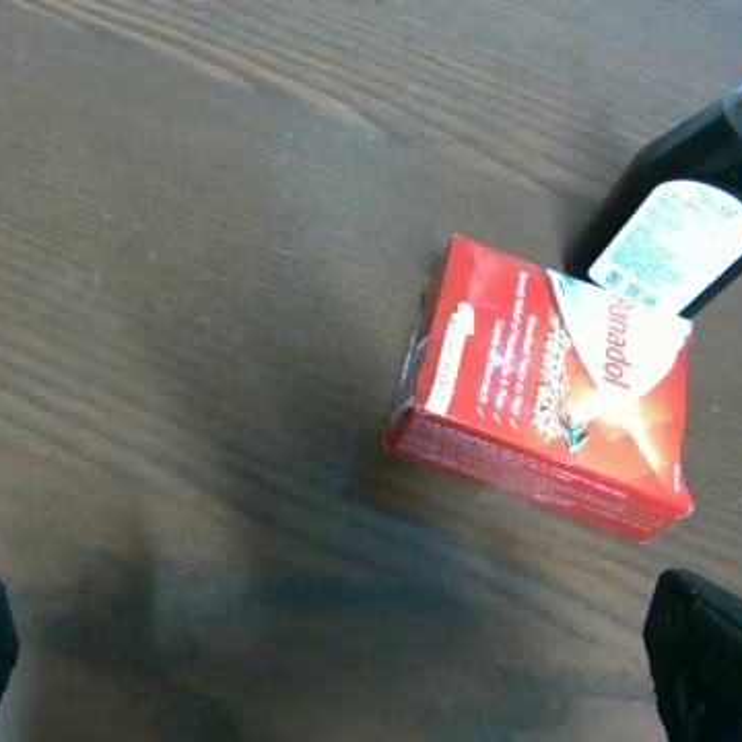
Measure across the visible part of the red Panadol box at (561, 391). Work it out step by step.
Actual size ≈ 7.2 cm
Endpoints: (523, 497), (599, 290)
Apparent size = √((599 − 523)² + (497 − 290)²) = 221 px
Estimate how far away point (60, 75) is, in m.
0.27
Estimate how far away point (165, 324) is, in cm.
22.2
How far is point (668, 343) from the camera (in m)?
0.21
